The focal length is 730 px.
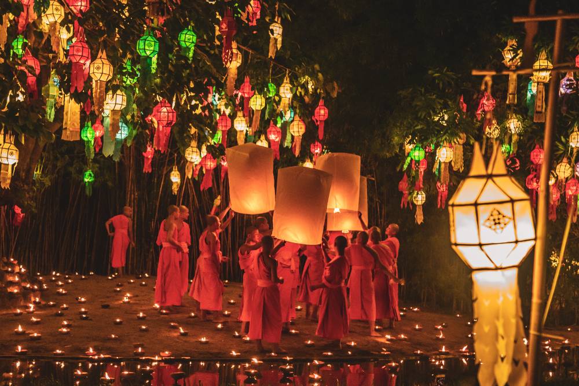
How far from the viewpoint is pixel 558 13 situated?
366 centimetres

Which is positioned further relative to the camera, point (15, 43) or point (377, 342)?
point (377, 342)

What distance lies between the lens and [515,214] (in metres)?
3.45

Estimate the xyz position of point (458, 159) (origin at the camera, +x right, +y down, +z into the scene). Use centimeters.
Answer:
(221, -44, 959)

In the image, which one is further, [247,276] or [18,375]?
[247,276]

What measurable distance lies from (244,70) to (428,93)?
2.64 metres

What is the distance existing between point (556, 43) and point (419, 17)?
6712mm

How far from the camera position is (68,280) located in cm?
1192

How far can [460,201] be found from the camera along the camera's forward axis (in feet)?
11.5

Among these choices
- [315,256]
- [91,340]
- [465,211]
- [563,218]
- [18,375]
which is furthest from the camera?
[563,218]

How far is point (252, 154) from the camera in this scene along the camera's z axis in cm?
663

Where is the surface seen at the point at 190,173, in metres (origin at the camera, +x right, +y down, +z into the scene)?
(-1.20, -0.24, 8.92)

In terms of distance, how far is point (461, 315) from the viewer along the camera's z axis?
11148 mm

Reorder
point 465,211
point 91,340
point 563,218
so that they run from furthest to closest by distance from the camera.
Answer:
point 563,218
point 91,340
point 465,211

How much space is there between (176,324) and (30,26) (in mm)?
3661

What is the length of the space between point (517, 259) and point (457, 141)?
6.11 m

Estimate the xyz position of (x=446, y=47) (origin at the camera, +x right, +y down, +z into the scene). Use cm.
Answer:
(217, -201, 1016)

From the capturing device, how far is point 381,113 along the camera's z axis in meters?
11.3

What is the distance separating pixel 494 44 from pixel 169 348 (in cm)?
587

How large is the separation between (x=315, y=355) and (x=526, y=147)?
5082 millimetres

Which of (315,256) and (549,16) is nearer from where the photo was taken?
(549,16)

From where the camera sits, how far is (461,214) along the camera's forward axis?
11.4 ft

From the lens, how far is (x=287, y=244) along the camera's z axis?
8.34 meters
